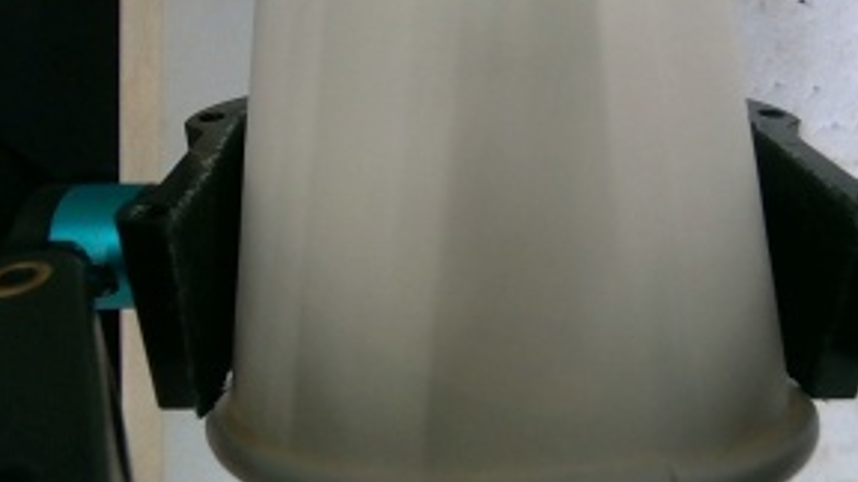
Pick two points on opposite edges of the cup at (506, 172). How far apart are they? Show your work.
True size ≈ 6.3 cm
Edge pixels: (245, 172), (755, 172)
Size in pixels = 755 − 245 = 510 px
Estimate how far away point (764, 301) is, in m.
0.076
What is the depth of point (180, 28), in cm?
17.7
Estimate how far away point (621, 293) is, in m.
0.067
